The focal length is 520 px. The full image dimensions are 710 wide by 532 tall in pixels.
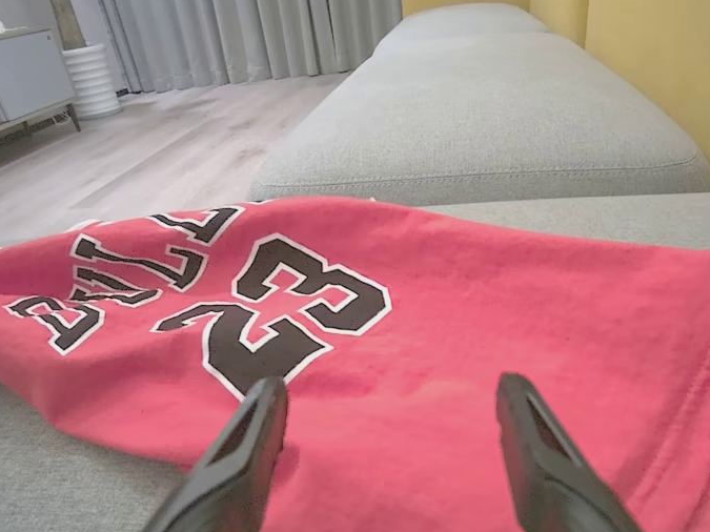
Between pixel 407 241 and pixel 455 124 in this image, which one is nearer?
pixel 407 241

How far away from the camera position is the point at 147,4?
3.670 m

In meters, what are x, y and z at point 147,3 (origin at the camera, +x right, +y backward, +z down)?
(-1.322, -3.671, -1.664)

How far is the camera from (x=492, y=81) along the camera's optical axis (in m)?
0.851

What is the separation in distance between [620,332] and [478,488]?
0.093 m

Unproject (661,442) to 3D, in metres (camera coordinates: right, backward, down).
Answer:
(0.101, -0.158, 0.057)

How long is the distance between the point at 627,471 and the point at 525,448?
0.096 m

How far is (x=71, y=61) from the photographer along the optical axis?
3.020m

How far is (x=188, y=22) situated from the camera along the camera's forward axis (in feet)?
12.053

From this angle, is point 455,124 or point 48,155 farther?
point 48,155

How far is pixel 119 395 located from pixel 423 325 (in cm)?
12.4

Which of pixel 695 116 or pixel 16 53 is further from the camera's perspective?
pixel 16 53

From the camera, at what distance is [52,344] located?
8.26 inches

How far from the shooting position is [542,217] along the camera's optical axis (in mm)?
356

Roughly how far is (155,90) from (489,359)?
4.155 metres

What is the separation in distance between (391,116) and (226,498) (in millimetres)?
701

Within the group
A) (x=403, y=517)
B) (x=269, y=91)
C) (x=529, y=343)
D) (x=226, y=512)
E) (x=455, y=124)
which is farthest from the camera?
(x=269, y=91)

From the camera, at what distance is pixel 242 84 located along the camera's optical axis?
3.654 metres

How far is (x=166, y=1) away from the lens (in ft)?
11.956

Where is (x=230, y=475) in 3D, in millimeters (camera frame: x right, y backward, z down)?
(-20, -80, 33)

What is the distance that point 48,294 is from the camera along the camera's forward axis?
257 mm

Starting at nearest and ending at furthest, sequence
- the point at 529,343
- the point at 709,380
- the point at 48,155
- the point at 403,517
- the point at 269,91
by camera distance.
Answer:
1. the point at 403,517
2. the point at 709,380
3. the point at 529,343
4. the point at 48,155
5. the point at 269,91

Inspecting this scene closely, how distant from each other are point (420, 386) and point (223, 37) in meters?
3.901
